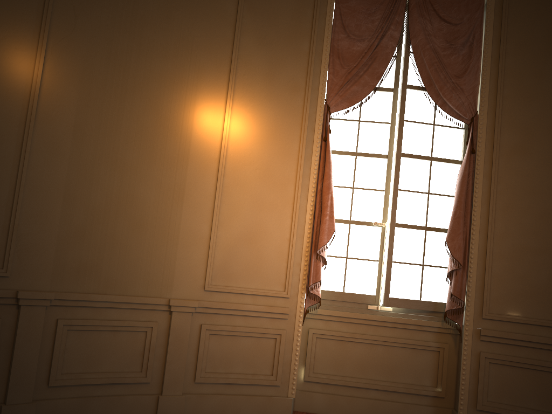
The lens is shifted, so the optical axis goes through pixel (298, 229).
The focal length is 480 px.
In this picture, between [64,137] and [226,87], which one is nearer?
[64,137]

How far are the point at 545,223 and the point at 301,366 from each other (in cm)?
232

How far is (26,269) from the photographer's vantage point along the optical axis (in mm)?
3122

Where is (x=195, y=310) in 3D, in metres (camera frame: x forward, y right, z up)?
(3.71, -0.80, -0.63)

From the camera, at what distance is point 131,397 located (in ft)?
11.4

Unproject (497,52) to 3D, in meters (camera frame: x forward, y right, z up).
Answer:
(4.04, 1.68, 1.50)

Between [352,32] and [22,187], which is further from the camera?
[352,32]

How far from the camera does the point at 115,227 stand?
3.48m

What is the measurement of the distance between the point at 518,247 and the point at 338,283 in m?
1.50

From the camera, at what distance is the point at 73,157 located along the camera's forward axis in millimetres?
3310

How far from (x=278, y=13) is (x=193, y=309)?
2578mm

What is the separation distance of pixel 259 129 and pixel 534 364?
2.84m

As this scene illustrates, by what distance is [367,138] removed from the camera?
4335 mm

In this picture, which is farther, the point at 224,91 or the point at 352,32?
the point at 352,32

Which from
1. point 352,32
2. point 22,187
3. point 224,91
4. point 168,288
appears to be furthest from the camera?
point 352,32

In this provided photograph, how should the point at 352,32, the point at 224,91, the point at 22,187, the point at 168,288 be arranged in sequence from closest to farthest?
1. the point at 22,187
2. the point at 168,288
3. the point at 224,91
4. the point at 352,32

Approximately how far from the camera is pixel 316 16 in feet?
13.6

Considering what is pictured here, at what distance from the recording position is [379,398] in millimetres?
4108

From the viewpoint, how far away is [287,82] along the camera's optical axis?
4074 mm

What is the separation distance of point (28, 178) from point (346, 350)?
9.16 ft

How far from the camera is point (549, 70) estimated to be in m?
3.88

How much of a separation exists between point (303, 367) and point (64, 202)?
2336 mm

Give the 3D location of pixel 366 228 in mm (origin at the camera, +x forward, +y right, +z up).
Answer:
(4257, 612, 2)
